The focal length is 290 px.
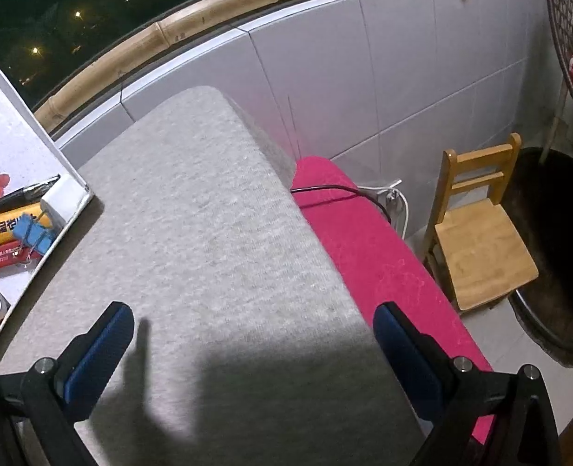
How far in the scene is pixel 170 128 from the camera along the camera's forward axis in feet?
0.671

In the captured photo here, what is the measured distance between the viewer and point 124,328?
9.5 cm

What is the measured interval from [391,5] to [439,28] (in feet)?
0.489

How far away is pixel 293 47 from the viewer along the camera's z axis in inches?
13.66

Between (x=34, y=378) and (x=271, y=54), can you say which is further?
(x=271, y=54)

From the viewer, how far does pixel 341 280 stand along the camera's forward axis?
114mm

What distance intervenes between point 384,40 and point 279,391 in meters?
0.513

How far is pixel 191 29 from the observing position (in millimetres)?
303

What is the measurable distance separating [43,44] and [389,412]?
0.569m

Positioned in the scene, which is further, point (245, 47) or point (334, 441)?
point (245, 47)

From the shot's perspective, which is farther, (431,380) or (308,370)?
(308,370)

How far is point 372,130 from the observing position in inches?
20.29

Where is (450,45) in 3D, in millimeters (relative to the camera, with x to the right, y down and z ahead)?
(367, -387, 439)

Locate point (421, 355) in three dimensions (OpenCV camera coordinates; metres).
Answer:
(0.042, 0.038, 0.075)

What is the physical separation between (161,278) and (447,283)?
2.306ft

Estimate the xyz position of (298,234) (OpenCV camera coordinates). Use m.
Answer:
(0.005, 0.001, 0.128)

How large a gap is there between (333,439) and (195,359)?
65 mm

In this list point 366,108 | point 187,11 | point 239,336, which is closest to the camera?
point 239,336

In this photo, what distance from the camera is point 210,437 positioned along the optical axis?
0.088 m

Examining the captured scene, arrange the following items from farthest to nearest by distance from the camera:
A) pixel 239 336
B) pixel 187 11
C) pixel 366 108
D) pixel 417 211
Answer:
pixel 417 211, pixel 366 108, pixel 187 11, pixel 239 336

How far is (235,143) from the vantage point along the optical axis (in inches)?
6.74

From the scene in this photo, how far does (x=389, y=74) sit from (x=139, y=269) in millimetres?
508

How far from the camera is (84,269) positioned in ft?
0.494
